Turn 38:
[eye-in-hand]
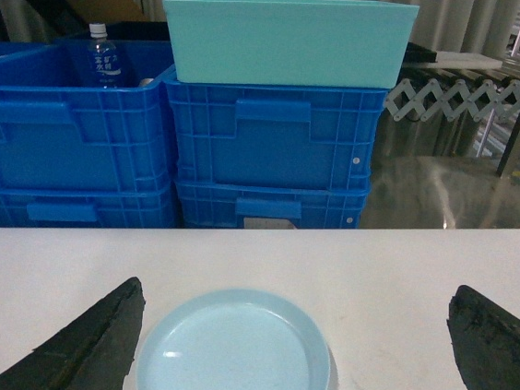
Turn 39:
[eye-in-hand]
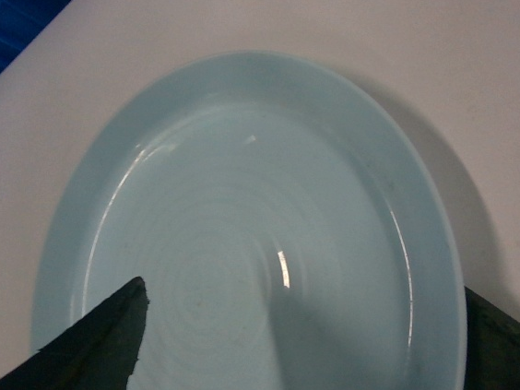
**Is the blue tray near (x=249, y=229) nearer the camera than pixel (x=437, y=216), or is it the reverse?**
Pixel (x=437, y=216).

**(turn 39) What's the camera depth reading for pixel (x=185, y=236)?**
~0.153m.

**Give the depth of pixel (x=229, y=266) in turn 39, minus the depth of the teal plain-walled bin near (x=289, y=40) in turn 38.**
-0.332m.

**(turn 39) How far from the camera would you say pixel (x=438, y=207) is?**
~0.101m.

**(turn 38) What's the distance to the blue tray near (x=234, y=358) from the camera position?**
~0.365m.

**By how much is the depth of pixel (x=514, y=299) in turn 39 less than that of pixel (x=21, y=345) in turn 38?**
0.284m.

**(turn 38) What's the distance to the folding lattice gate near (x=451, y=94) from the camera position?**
~1.377m.

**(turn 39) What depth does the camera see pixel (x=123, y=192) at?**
~0.179m.

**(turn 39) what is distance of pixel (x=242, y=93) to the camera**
~0.150m.

